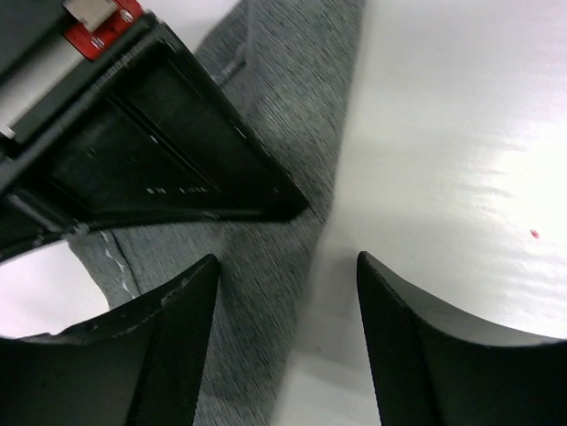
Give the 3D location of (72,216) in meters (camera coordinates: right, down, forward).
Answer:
(-0.061, 0.001, 0.105)

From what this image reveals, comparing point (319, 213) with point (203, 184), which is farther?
point (319, 213)

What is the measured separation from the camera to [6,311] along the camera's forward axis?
0.869 feet

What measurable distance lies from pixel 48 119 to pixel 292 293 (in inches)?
4.42

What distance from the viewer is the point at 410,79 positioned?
143mm

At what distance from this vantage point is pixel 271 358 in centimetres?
16.7

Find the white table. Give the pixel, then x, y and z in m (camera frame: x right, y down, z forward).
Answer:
(466, 132), at (0.068, -0.030, 0.133)

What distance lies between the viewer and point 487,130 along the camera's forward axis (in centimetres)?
13.0

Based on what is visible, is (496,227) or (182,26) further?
(182,26)

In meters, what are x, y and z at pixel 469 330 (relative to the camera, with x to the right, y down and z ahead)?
(0.039, 0.024, 0.074)

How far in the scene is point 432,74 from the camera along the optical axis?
139 mm

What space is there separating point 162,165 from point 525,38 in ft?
0.433

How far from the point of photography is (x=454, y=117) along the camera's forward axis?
0.444ft

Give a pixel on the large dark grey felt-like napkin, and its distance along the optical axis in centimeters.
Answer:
(293, 114), 16.2 centimeters

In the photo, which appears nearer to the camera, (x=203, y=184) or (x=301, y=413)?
(x=203, y=184)

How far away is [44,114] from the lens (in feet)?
0.301

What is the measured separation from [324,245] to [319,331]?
0.038 metres

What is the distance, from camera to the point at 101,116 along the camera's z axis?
9.8cm

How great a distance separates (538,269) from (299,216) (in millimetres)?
92
